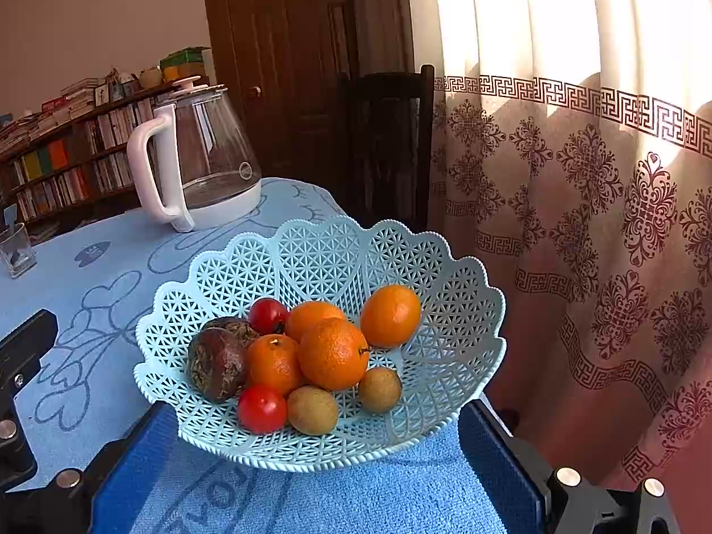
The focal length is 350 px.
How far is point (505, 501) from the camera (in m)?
0.070
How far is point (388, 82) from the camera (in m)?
0.995
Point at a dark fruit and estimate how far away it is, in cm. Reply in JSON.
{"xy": [215, 363], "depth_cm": 17.7}
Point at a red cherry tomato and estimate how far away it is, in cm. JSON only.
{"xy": [260, 409], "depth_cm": 16.7}
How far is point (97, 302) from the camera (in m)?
0.326
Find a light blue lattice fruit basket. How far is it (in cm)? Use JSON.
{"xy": [336, 260], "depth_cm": 28.4}
